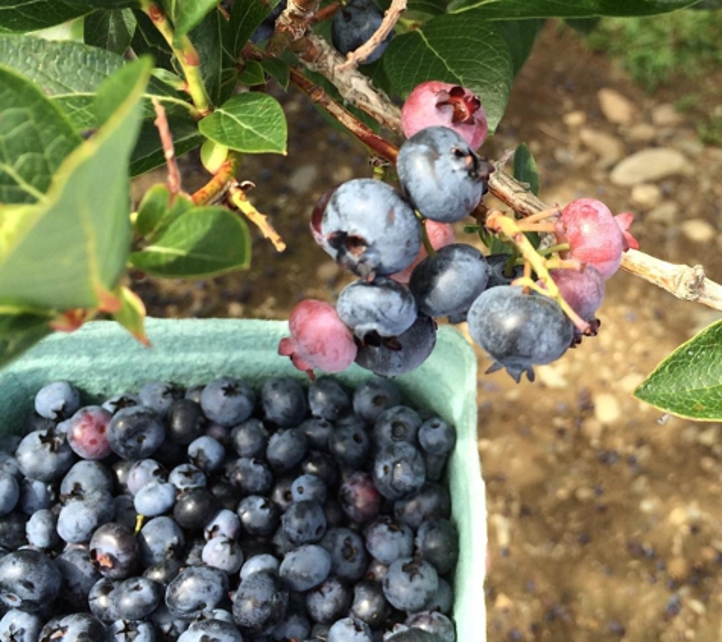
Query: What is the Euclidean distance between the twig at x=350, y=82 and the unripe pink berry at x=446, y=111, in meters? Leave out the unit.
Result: 0.027
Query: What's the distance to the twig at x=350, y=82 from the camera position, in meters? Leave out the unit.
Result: 0.220
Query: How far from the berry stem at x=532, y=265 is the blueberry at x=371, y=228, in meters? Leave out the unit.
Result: 0.025
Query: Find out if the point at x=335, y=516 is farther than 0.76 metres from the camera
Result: no
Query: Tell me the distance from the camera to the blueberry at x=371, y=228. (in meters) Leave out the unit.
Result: 0.185
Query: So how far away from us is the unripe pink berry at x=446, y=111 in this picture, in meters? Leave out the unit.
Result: 0.199
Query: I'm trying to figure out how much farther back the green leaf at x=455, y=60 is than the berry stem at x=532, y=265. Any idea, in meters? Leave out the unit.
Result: 0.058
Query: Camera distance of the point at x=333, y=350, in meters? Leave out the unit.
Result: 0.207
